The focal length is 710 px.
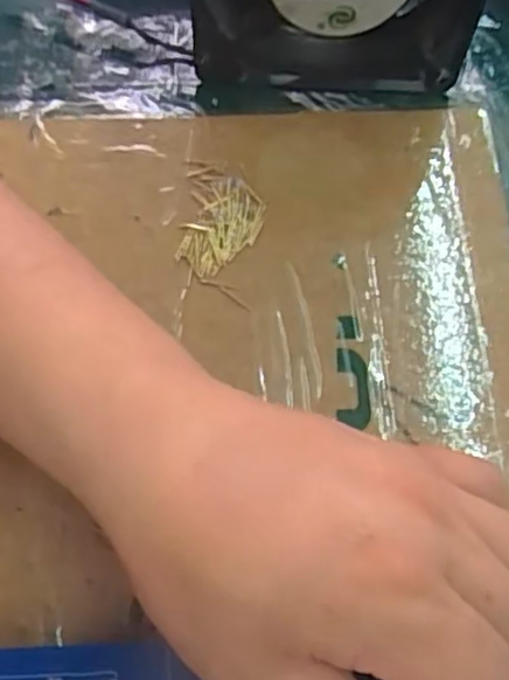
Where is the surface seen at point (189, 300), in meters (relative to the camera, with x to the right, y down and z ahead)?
(-0.027, -0.014, 0.291)

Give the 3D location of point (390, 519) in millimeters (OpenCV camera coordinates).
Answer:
(32, 43, 163)

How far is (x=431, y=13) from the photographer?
1.073 ft

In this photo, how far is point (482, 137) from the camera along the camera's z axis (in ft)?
1.079

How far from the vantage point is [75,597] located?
238mm

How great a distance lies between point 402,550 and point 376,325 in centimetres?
14.0

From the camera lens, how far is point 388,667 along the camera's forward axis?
15.7cm

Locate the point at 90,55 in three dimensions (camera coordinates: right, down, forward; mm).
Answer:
(-82, -139, 365)

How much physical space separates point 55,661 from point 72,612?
0.026 m

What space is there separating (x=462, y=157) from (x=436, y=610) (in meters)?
0.225

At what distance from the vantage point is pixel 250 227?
305 millimetres

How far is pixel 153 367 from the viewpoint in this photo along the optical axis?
0.651 ft

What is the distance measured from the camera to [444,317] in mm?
289

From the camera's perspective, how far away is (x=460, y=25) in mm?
313

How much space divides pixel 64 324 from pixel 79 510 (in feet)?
0.269

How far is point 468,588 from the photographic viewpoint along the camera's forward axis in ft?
0.545
